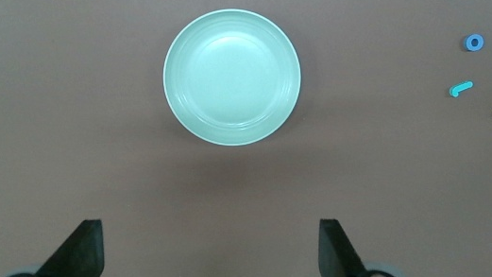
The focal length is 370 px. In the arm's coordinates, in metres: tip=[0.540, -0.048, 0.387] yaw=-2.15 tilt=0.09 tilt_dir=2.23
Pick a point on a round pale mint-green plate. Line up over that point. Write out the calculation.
Round pale mint-green plate: pixel (230, 70)
Going straight down, the gripper lands at: (236, 84)
Offset right in the image ≈ -0.008 m
Offset up in the image ≈ 0.022 m
Image right, in the arm's axes = (cos(yaw), sin(yaw)) = (cos(-2.15), sin(-2.15)) = (-0.547, -0.837)
Image up, in the arm's axes = (-sin(yaw), cos(yaw)) = (0.837, -0.547)
Move = offset right × image right + offset up × image up = -0.008 × (-0.547, -0.837) + 0.022 × (0.837, -0.547) = (0.023, -0.005) m
Target = tip + move = (0.540, -0.048) + (0.023, -0.005) = (0.563, -0.053) m
Distance to move = √(0.023² + (-0.005)²) = 0.024 m
Already lined up (within 0.02 m)? 0.024 ≥ 0.02, so no
